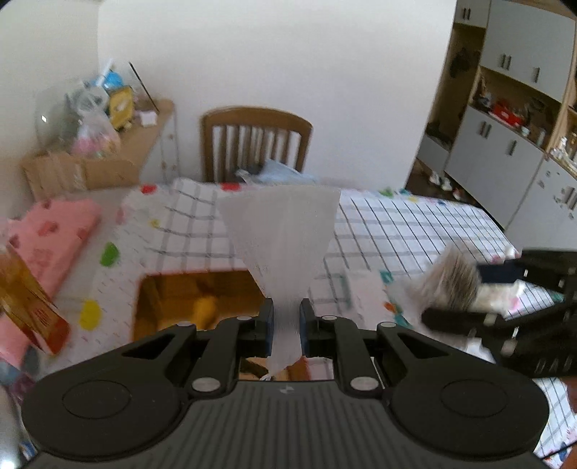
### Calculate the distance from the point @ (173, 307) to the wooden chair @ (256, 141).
approximately 93.8cm

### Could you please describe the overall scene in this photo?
The photo looks across a table with a patterned covering in a bright room with pale walls and cabinets. Several items are spread over the table, and there is furniture behind it. Black robotic parts reach in from the bottom and the right side.

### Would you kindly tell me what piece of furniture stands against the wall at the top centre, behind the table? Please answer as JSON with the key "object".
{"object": "wooden chair"}

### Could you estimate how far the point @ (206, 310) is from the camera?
approximately 31.6cm

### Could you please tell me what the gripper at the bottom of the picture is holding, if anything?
A white, fan-shaped piece of cloth-like material.

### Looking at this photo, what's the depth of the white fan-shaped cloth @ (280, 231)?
approximately 15.3cm

